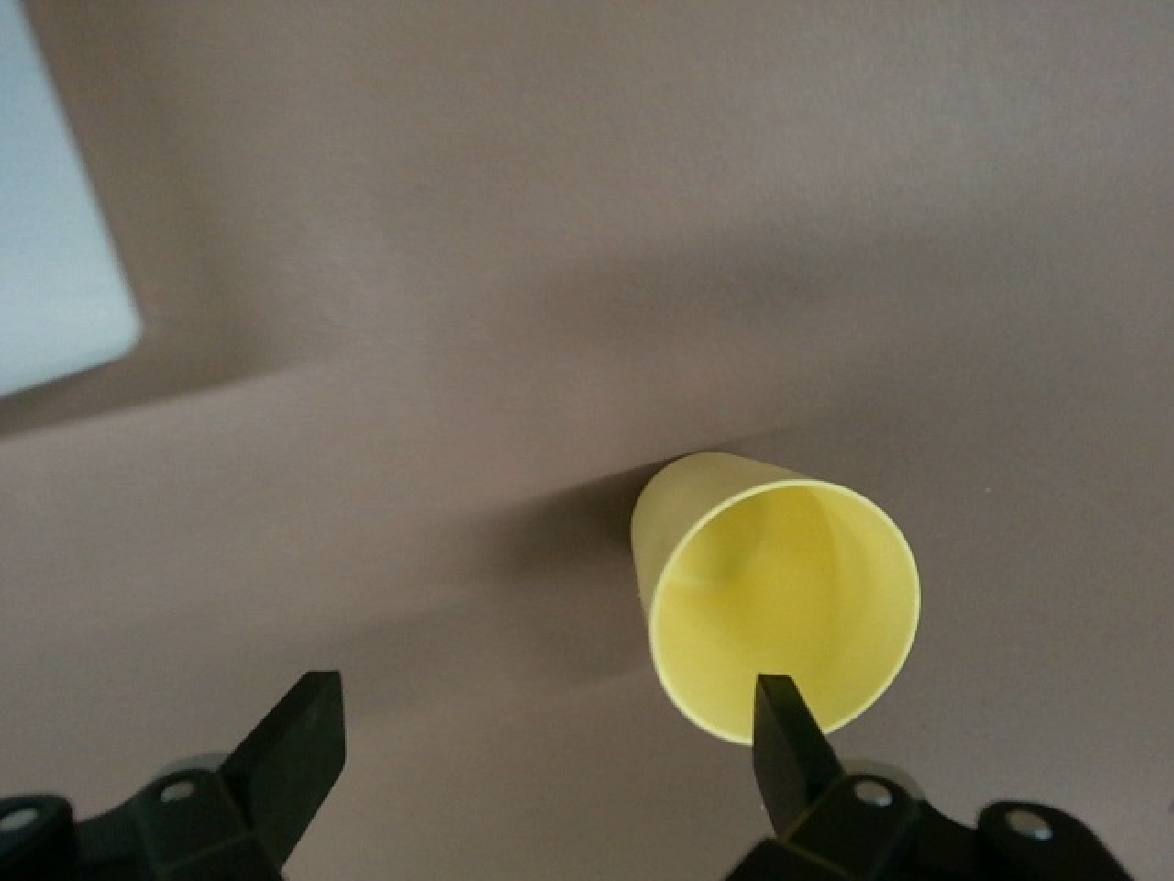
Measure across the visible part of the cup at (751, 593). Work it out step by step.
Real size ~ 7.4 cm
Opposite edges: (645, 610), (915, 569)
Apparent size = sqrt((915 - 645)**2 + (610 - 569)**2) = 273 px
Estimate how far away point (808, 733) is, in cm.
12.3
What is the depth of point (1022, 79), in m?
0.245
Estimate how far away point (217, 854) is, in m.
0.085
